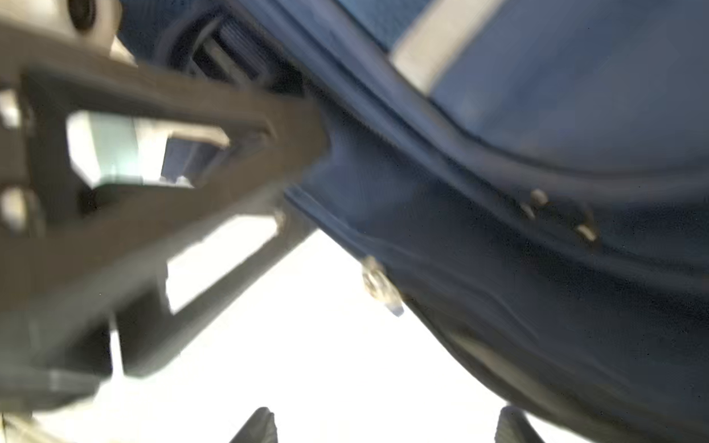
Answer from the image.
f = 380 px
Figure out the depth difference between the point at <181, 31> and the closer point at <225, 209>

Roughly 51 mm.

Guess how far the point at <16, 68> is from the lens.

Roughly 84 mm.

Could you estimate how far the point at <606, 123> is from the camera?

Roughly 60 mm.

